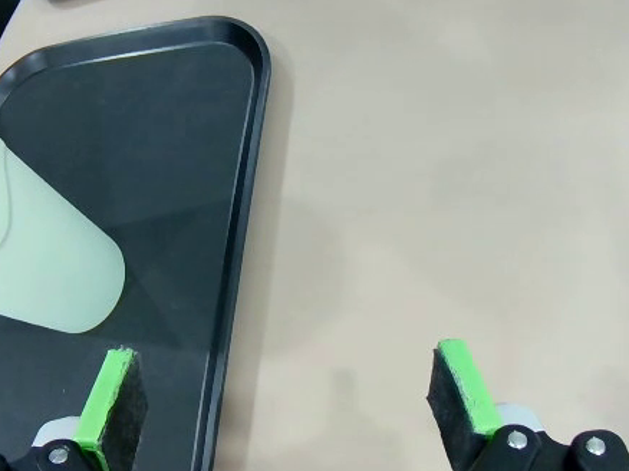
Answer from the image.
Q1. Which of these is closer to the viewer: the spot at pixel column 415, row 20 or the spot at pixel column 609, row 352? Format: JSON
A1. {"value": "spot at pixel column 609, row 352"}

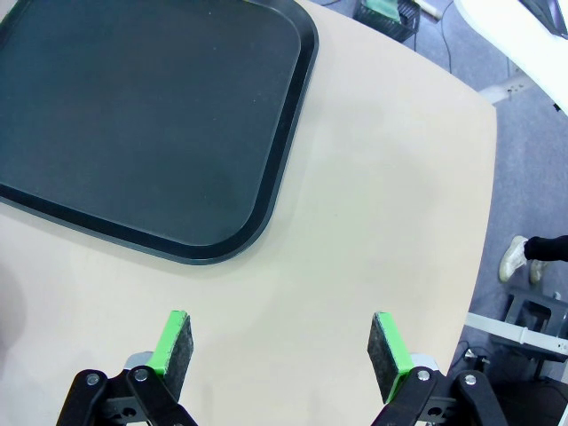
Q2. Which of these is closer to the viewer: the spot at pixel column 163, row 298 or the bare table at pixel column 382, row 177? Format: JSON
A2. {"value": "spot at pixel column 163, row 298"}

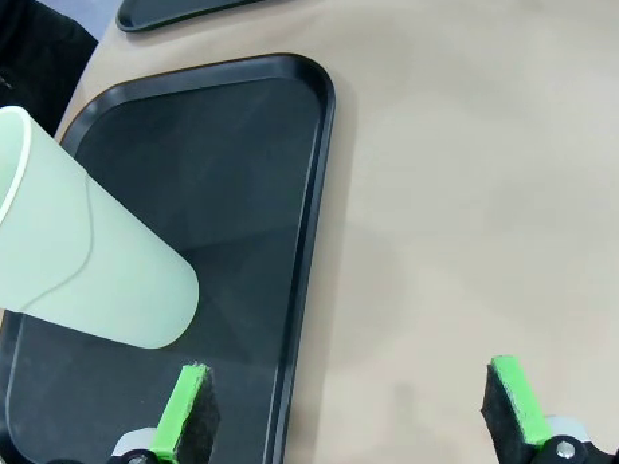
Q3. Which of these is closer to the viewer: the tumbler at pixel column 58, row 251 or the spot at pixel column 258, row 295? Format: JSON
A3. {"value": "tumbler at pixel column 58, row 251"}

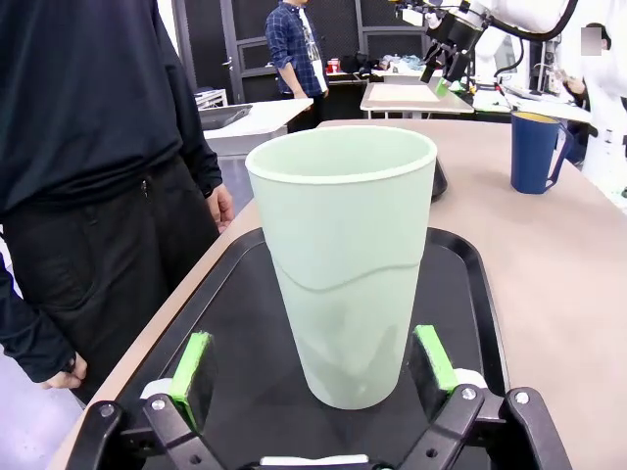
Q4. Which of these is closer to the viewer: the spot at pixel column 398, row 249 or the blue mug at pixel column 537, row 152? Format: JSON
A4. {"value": "spot at pixel column 398, row 249"}

